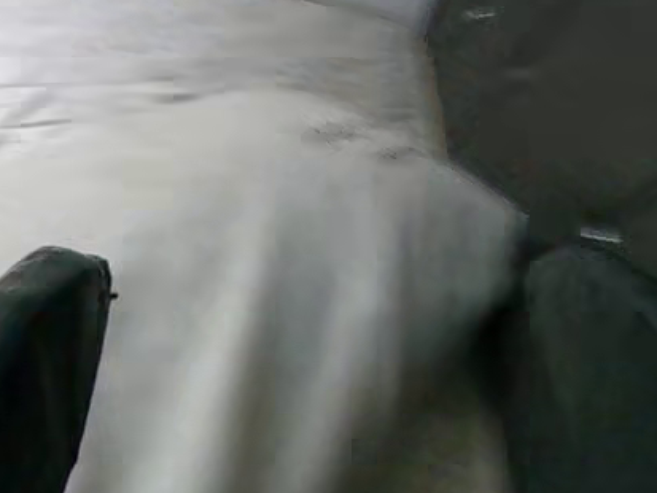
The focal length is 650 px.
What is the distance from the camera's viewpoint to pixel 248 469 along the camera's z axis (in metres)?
0.233

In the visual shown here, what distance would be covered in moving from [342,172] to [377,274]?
0.083 metres

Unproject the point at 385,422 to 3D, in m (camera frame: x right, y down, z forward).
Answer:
(0.028, 0.086, 0.326)

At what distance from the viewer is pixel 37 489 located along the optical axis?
2.91 inches

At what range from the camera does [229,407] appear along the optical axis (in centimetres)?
24.4

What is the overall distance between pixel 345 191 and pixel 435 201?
0.086 meters

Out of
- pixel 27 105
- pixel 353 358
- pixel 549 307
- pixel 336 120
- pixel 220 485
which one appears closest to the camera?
pixel 549 307

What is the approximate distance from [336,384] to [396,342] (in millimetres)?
61

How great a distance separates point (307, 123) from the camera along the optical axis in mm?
449

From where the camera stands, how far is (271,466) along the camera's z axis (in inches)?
9.52

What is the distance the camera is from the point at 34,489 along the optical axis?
0.241ft

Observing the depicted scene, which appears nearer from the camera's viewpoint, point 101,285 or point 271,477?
point 101,285

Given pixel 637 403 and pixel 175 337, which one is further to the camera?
pixel 175 337

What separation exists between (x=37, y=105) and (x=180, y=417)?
1.842ft

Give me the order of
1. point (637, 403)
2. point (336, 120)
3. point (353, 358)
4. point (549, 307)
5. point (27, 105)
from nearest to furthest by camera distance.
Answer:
point (637, 403), point (549, 307), point (353, 358), point (336, 120), point (27, 105)

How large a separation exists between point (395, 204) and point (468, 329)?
0.108 metres

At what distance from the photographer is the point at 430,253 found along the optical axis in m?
0.409

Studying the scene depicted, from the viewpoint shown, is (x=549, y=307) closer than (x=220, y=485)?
Yes

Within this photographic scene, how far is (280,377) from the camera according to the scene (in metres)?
0.269

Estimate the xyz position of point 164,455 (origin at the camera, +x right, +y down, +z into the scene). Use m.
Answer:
(-0.055, 0.071, 0.217)

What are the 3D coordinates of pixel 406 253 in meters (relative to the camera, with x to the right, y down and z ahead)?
(0.045, 0.004, 0.386)

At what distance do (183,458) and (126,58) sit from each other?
0.727 meters

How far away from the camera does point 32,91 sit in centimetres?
70.1
